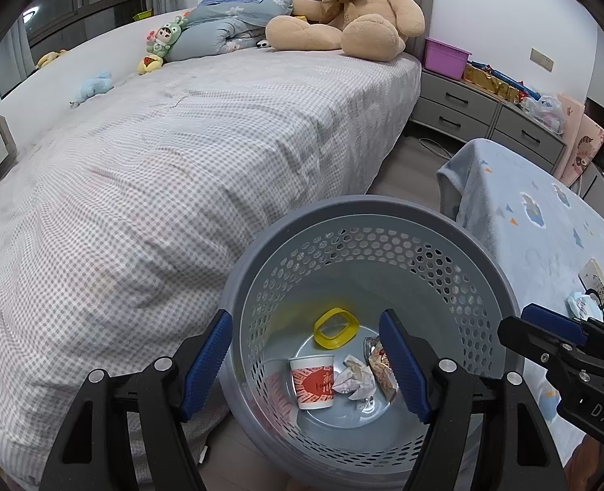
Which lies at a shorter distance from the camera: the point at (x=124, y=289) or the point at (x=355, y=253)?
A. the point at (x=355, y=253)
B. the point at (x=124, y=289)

B.

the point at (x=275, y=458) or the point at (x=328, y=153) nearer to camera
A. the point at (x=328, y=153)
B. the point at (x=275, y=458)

B.

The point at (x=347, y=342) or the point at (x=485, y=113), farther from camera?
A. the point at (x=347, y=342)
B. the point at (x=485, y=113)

B.

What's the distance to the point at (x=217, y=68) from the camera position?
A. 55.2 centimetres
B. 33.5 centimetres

A.

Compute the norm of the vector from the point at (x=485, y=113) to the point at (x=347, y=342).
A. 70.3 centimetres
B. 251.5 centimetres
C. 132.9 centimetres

C.

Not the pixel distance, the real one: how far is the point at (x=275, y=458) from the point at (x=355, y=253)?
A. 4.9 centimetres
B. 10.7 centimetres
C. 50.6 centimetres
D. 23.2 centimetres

D.

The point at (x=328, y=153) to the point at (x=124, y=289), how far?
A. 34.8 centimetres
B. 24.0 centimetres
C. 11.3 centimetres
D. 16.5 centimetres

A.

